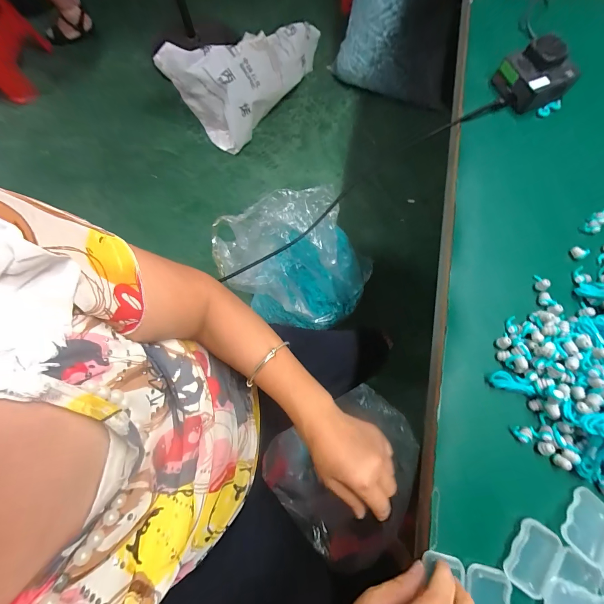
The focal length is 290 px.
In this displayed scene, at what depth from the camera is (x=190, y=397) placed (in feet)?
0.94

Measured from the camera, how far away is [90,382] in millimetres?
189

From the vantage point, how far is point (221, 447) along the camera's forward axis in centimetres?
33.0

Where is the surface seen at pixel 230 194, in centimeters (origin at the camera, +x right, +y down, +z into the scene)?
(-33.0, -49.4, 135.1)

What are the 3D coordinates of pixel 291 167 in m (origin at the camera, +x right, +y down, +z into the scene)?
(-0.048, -0.618, 1.346)

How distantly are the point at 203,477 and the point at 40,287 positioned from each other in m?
0.23

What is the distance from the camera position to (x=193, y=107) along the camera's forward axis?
136.1 cm

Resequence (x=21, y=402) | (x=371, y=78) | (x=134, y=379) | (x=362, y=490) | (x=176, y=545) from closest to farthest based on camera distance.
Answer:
1. (x=21, y=402)
2. (x=134, y=379)
3. (x=176, y=545)
4. (x=362, y=490)
5. (x=371, y=78)

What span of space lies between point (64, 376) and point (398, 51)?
5.004 feet

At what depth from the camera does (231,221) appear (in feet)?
2.48

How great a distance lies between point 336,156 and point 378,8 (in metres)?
0.49

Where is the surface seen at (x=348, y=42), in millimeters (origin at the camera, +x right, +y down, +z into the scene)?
(196, -1106, 1255)

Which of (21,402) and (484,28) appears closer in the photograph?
(21,402)

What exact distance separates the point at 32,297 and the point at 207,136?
60.29 inches

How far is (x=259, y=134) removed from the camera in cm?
140.2

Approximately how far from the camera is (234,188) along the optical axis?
4.422ft

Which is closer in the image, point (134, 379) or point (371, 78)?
point (134, 379)

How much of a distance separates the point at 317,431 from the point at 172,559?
0.16 metres

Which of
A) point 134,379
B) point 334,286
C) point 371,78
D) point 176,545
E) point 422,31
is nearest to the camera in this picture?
point 134,379

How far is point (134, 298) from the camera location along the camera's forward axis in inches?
8.95

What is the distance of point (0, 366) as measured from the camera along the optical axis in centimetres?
15.0

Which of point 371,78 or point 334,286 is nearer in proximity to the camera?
point 334,286

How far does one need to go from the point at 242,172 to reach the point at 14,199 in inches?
50.54
